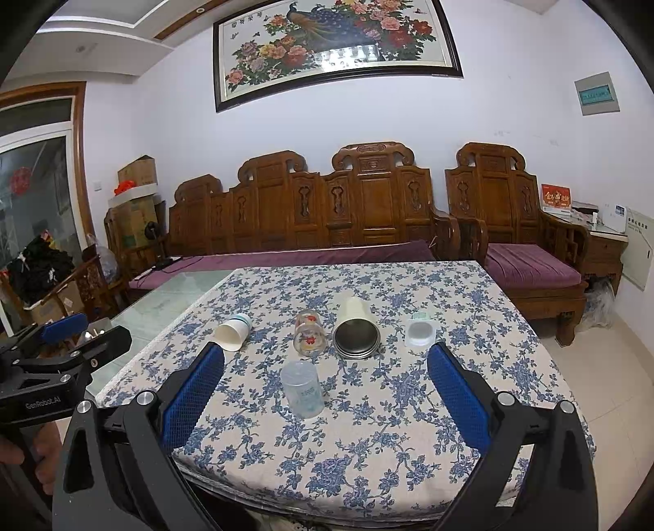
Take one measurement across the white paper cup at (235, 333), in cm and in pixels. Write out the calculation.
Actual size ≈ 6.4 cm
Endpoints: (223, 322), (245, 341)
Size in pixels = √((245 - 223)² + (341 - 322)²) = 29 px
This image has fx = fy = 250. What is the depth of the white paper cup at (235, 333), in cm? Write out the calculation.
Depth = focal length × actual size / size in pixels = 250 × 6.4 / 29 = 55.2 cm
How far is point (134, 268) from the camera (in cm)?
158.4
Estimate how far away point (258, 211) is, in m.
1.71
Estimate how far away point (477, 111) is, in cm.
117.6
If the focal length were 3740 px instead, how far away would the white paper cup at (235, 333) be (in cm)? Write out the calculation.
Depth = focal length × actual size / size in pixels = 3740 × 6.4 / 29 = 825.4 cm
